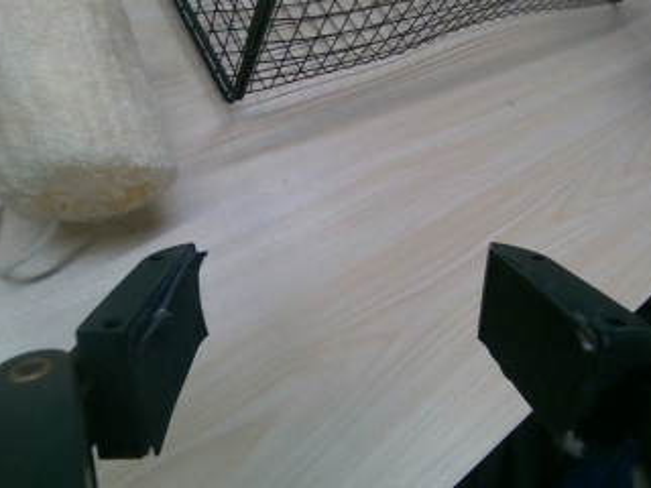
(1) Q: distance between the spot at (588, 177) and the spot at (119, 253), in centimeters?
Solution: It's about 29.3 cm.
(2) Let me know the depth of the loofah roll located at (45, 108). (in centimeters)
Solution: Estimated at 12.7 cm.
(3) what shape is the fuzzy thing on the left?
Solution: it's roughly a cylinder with rounded edges.
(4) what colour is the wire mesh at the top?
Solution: black
(5) Distance of the spot at (367, 27) from the lens, in centimeters?
Solution: The spot at (367, 27) sits about 24.7 cm away.
(6) Which is nearer in depth, the spot at (371, 242) or the spot at (536, 94)?
Solution: Should be the spot at (371, 242).
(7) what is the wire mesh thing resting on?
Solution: it's resting on a pale surface with a wood grain pattern.
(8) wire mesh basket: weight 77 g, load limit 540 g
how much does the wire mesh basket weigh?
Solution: 77 g
